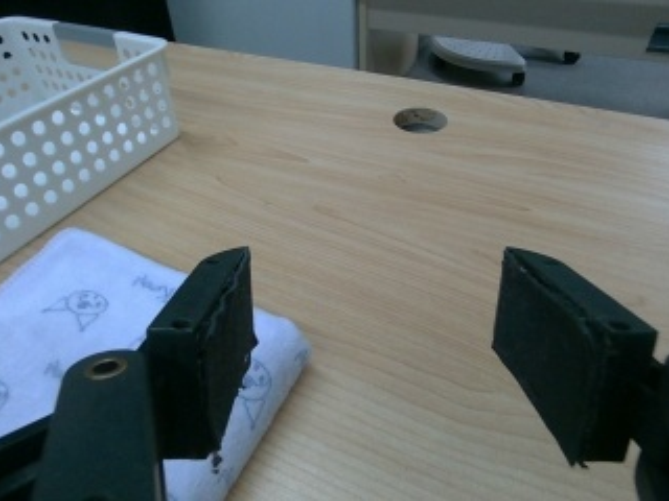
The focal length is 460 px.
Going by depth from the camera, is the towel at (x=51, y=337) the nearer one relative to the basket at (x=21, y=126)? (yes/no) Yes
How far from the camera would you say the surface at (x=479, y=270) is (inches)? ~11 in
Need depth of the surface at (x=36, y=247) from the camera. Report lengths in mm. ~313 mm
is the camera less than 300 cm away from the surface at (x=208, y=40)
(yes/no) Yes
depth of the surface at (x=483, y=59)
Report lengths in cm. ~173 cm
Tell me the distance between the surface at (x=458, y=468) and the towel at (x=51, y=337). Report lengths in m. ~0.20 m
